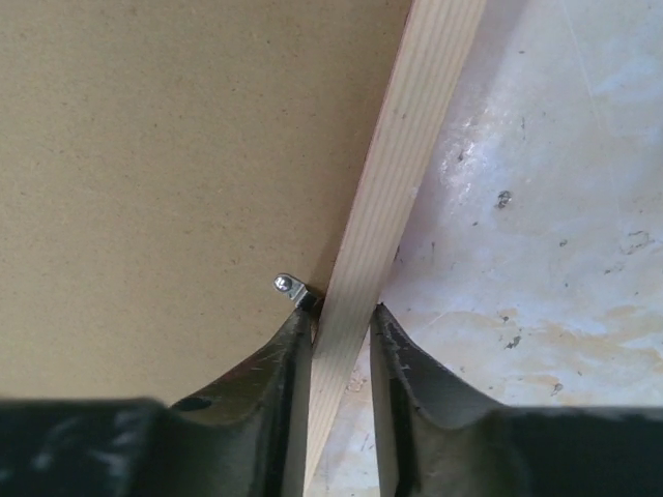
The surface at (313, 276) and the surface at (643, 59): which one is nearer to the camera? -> surface at (643, 59)
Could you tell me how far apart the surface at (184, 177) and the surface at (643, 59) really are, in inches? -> 5.3
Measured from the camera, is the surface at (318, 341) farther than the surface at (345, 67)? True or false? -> true
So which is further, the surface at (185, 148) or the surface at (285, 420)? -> surface at (185, 148)
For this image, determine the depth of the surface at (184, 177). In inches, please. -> 5.6
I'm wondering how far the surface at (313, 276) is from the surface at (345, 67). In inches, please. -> 2.7
